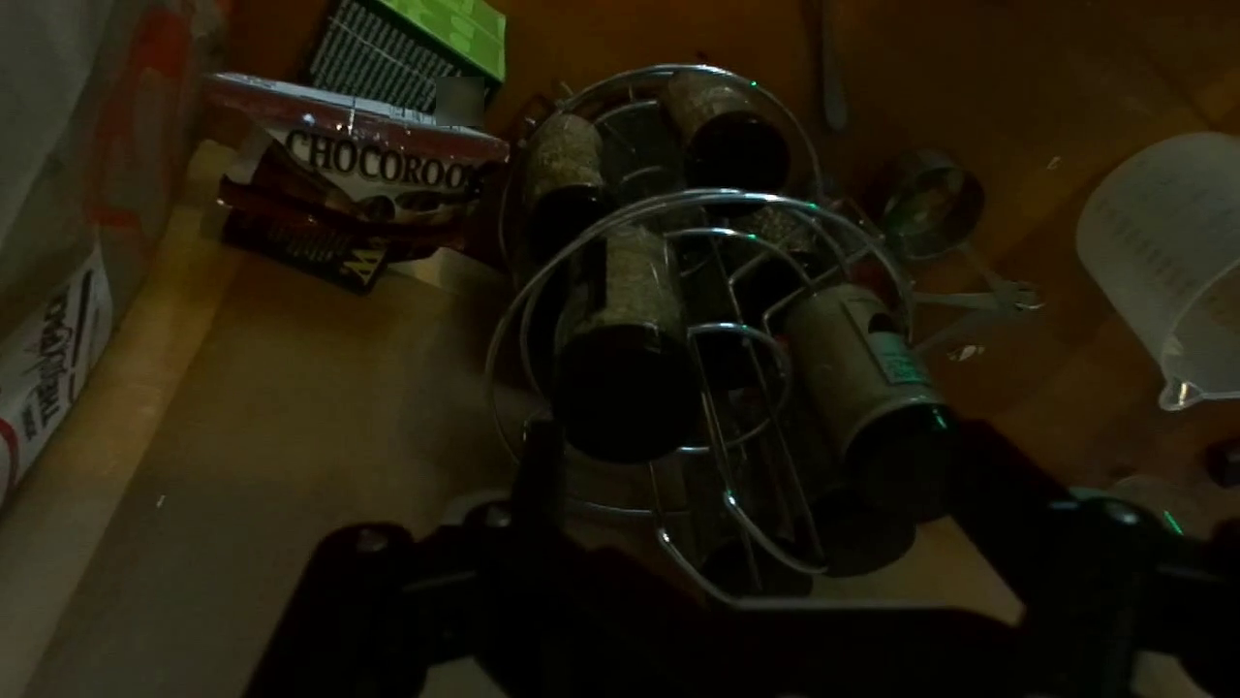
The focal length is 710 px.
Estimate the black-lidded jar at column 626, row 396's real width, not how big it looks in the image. Side to side, the width of the black-lidded jar at column 626, row 396 is about 4.0 centimetres.
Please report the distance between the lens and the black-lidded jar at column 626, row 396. The camera's distance to the black-lidded jar at column 626, row 396 comes out to 21.3 centimetres.
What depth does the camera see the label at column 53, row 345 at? From where the picture was taken, the label at column 53, row 345 is about 19.4 centimetres away.
